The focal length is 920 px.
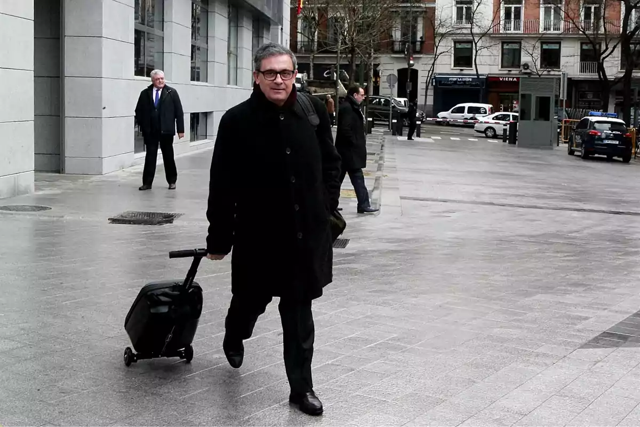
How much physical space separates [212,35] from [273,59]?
23368mm

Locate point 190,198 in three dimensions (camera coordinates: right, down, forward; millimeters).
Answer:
(-1927, -226, 13711)

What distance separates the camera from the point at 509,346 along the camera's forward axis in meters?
6.00

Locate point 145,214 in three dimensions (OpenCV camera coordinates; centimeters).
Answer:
(-221, 1, 1166)

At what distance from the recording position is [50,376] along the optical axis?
4984 millimetres

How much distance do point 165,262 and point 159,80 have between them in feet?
21.4

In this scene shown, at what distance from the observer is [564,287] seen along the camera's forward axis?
26.9ft

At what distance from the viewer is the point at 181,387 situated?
16.1 feet

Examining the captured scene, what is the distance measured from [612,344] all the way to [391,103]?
46.1 m

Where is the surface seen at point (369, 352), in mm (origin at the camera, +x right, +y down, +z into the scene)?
(308, 864, 5742)

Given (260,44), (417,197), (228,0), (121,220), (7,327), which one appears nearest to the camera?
(7,327)

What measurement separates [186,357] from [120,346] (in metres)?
0.60

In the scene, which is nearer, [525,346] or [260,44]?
[525,346]

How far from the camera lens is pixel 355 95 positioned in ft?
42.2

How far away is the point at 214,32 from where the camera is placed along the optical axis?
27156 millimetres

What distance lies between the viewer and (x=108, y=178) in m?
16.1

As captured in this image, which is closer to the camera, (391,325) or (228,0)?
(391,325)

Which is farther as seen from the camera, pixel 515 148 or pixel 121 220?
pixel 515 148

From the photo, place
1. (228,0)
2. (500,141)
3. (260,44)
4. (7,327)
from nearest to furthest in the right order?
(7,327)
(228,0)
(260,44)
(500,141)

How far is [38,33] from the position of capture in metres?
16.4

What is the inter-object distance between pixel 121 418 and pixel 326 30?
61957mm

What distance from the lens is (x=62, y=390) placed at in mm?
4754

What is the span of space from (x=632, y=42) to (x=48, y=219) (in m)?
56.7
